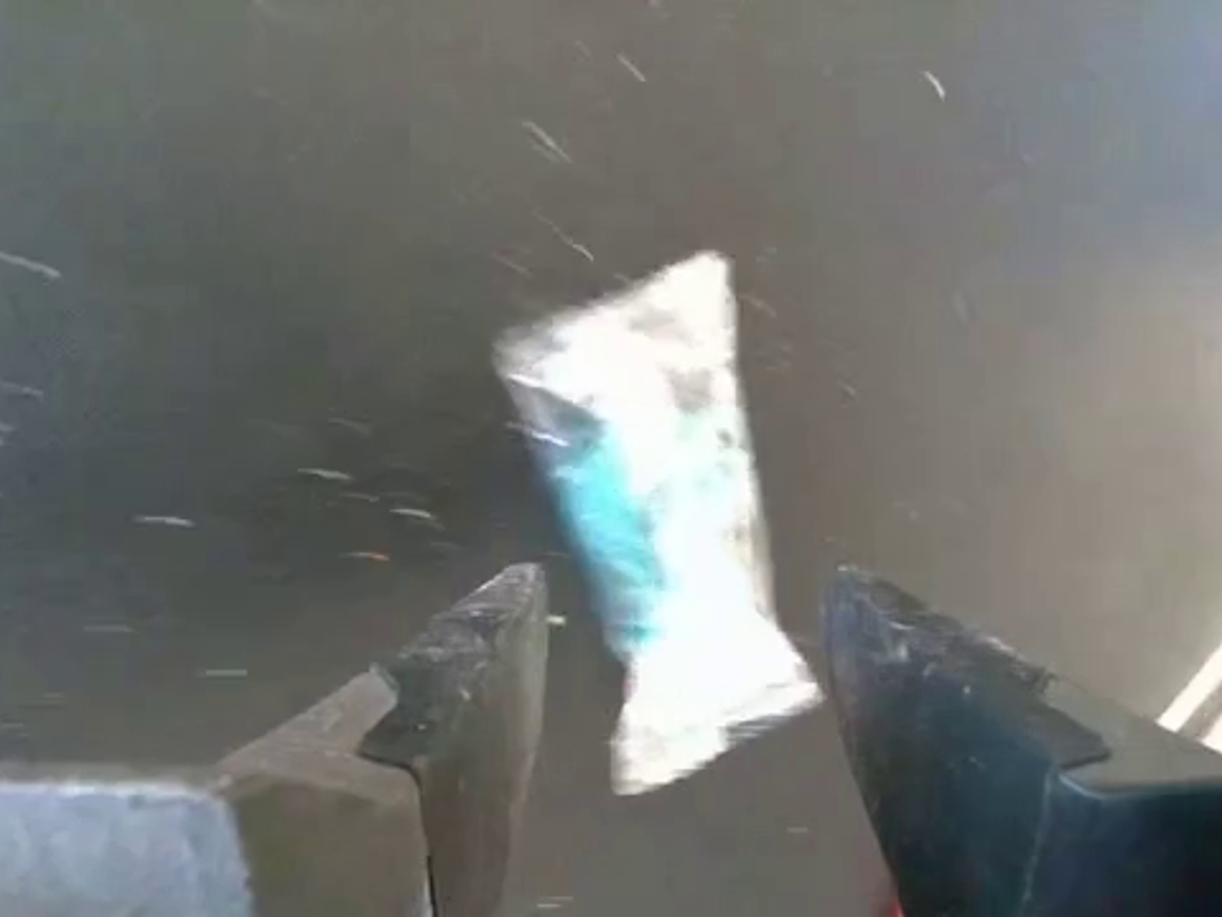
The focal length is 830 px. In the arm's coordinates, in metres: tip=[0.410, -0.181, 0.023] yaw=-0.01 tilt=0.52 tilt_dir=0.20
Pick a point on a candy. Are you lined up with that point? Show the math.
Candy: pixel (653, 485)
Where the gripper would land: (611, 555)
Error right in the picture ≈ 0.007 m
Error up in the picture ≈ 0.011 m
Picture right, in the arm's axes = (cos(yaw), sin(yaw)) = (cos(-0.01), sin(-0.01)) = (1.000, -0.010)
Picture up, in the arm's axes = (-sin(yaw), cos(yaw)) = (0.010, 1.000)
Move = error right × picture right + error up × picture up = 0.007 × (1.000, -0.010) + 0.011 × (0.010, 1.000) = (0.007, 0.011) m
Target = tip + move = (0.410, -0.181) + (0.007, 0.011) = (0.417, -0.170) m
Length of the move = √(0.007² + 0.011²) = 0.013 m
Lined up (within 0.02 m)? 0.013 < 0.02, so yes
